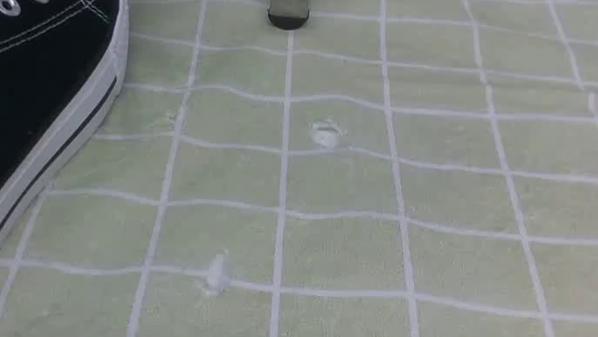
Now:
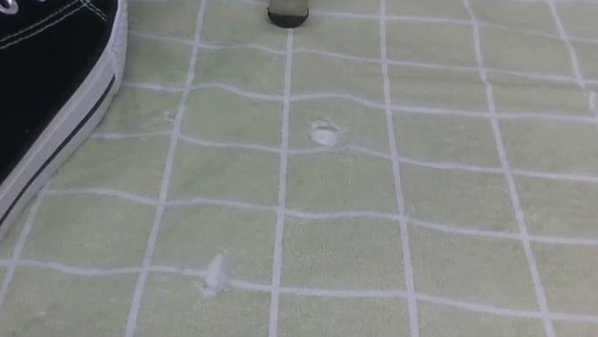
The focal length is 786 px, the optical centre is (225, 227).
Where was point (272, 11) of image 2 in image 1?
[272, 13]
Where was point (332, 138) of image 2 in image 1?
[333, 139]
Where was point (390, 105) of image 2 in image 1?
[390, 106]
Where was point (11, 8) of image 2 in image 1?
[14, 9]
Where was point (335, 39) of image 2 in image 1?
[335, 41]
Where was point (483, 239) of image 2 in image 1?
[482, 239]
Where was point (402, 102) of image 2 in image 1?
[402, 104]
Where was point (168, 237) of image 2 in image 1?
[170, 237]
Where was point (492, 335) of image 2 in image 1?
[492, 335]
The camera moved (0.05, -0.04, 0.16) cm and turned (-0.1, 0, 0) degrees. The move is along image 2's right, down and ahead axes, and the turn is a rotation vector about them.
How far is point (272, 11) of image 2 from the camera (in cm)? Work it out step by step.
In image 1: (272, 13)
Lens distortion: small
With the camera's turn undone = (272, 13) rotated by (0.1, 0, 0) degrees = (272, 12)
Parallax in y = 12 − 11 = 1 px, too small to triangulate
Depth ≈ 42.0 cm
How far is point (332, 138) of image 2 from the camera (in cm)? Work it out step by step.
In image 1: (333, 139)
Lens distortion: small
With the camera's turn undone = (333, 139) rotated by (0.1, 0, 0) degrees = (333, 138)
Parallax in x = 333 − 332 = 1 px, too small to triangulate
Depth ≈ 35.1 cm
